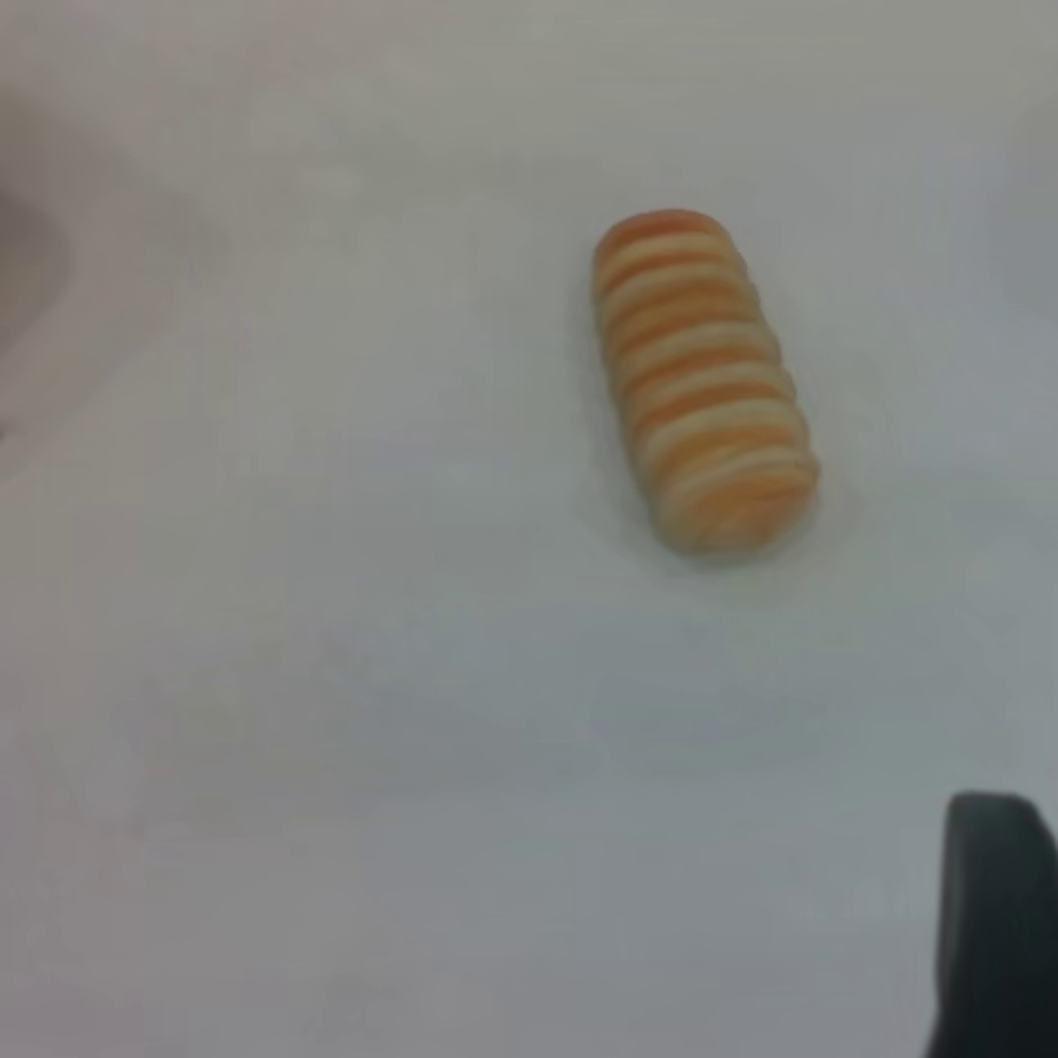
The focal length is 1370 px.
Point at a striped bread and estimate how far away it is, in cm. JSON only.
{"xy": [716, 437], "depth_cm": 46.6}
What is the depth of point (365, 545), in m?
0.485
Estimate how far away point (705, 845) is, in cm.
43.2
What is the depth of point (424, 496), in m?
0.496
